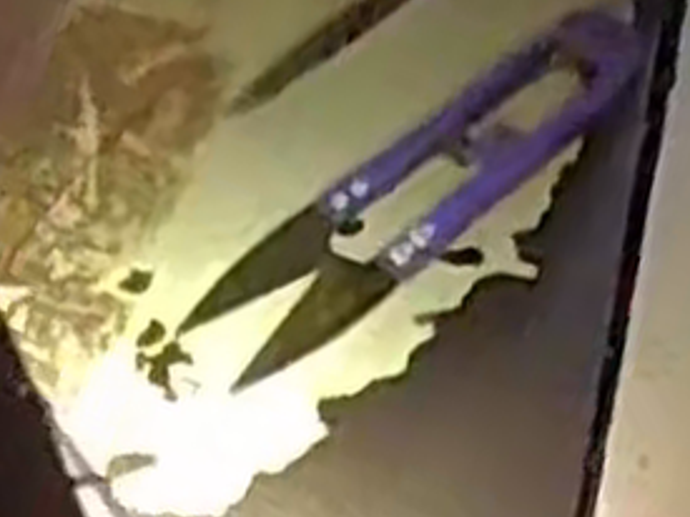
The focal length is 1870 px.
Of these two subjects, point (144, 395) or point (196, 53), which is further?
point (196, 53)

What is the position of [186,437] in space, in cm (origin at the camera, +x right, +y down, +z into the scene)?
(-2.6, 3.0, 31.4)

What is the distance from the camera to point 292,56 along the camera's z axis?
0.37m

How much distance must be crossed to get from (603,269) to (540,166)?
0.02 m

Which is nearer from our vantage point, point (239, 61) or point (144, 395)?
point (144, 395)

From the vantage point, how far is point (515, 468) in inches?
12.19

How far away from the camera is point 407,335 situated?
0.32 meters

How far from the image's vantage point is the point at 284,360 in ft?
1.06

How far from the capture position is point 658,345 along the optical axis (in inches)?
12.57

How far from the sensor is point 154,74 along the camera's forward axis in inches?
14.26

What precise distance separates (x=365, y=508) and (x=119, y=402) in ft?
0.15

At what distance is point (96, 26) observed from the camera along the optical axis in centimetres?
37.2

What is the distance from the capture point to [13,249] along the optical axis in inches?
13.37

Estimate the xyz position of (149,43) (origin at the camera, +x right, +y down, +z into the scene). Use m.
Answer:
(-0.039, -0.043, 0.368)

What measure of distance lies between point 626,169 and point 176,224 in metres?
0.08

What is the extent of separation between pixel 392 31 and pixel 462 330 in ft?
0.23

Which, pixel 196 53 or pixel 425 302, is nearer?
pixel 425 302

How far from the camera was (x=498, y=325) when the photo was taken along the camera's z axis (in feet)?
1.07

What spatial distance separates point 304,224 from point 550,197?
0.04 metres

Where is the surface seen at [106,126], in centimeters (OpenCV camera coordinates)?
(-4.6, -2.5, 35.7)

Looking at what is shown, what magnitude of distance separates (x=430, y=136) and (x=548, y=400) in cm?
5.8
